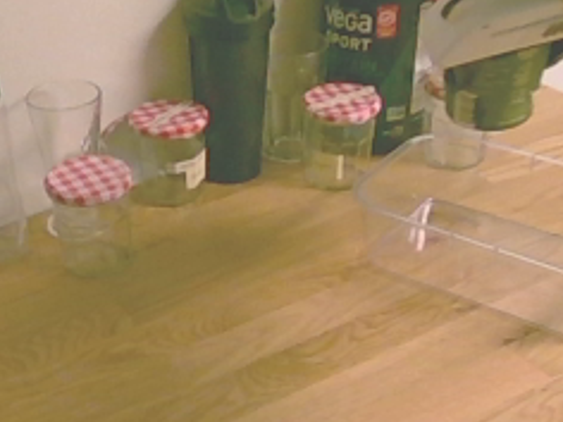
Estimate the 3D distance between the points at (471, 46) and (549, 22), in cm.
5.5
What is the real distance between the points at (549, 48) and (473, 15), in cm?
18.1
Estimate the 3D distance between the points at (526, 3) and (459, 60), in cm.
6.5
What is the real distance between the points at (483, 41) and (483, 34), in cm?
1.6
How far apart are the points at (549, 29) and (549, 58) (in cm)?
11.0
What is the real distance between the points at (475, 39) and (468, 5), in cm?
2.8
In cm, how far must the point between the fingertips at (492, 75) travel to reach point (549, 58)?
4.5
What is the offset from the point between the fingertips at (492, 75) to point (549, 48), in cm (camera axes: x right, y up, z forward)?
3.5, 1.3, -2.9
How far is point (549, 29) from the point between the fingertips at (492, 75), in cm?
12.6
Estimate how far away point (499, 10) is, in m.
0.585
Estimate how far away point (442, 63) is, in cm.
63.9
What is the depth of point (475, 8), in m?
0.589
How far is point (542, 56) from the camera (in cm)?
74.7
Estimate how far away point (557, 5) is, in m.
0.595
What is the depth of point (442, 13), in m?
0.615
